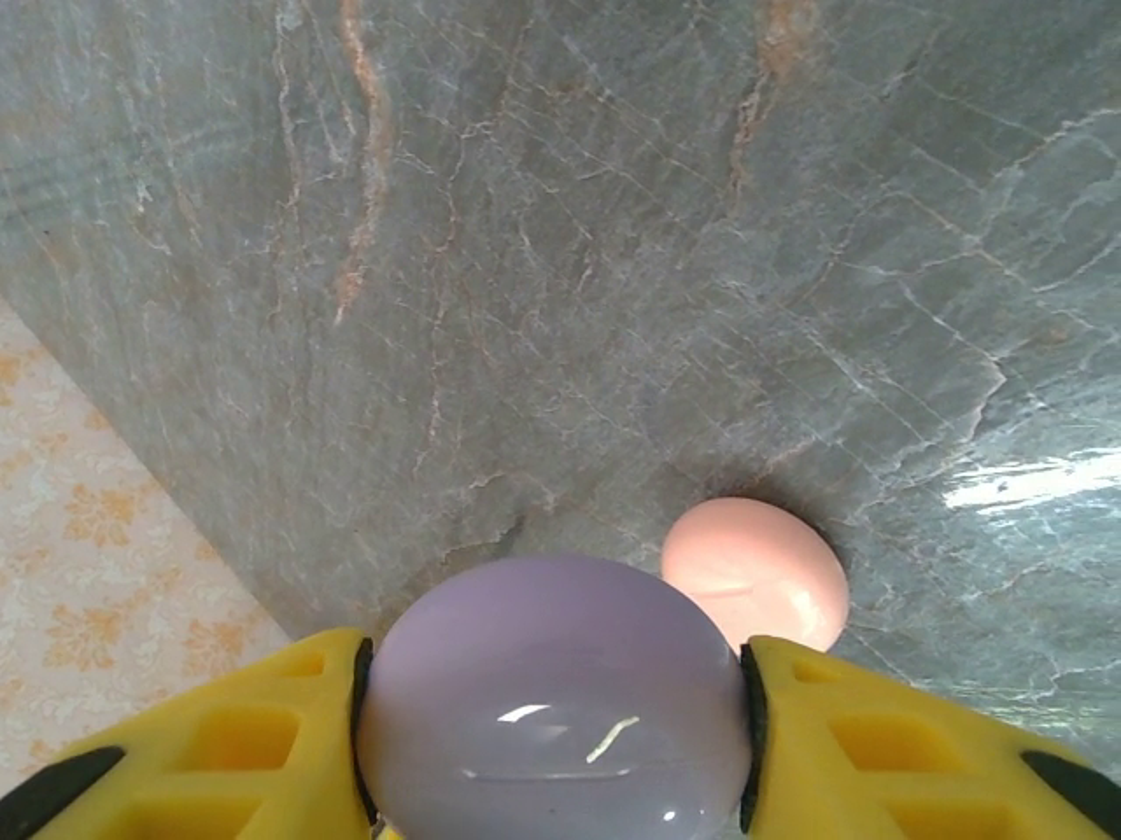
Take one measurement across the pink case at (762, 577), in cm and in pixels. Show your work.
Real span: about 4.7 cm
Opposite edges: (692, 509), (831, 645)
Apparent span = sqrt((831 - 692)^2 + (645 - 509)^2) = 194 px
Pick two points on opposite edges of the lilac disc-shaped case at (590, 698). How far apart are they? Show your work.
Real span: about 4.1 cm
Opposite edges: (368, 698), (745, 698)
Apparent span = 745 - 368 = 377 px
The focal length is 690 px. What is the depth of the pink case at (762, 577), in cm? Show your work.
Depth = focal length * real span / apparent span = 690 * 4.7 / 194 = 16.7 cm
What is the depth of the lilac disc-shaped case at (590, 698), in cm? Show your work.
Depth = focal length * real span / apparent span = 690 * 4.1 / 377 = 7.5 cm
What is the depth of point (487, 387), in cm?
22.1
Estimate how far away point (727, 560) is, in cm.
17.0
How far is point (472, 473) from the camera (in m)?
0.25
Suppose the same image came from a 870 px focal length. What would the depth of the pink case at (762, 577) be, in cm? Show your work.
Depth = focal length * real span / apparent span = 870 * 4.7 / 194 = 21.1 cm
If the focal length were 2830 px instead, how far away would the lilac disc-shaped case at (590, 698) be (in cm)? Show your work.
Depth = focal length * real span / apparent span = 2830 * 4.1 / 377 = 30.8 cm
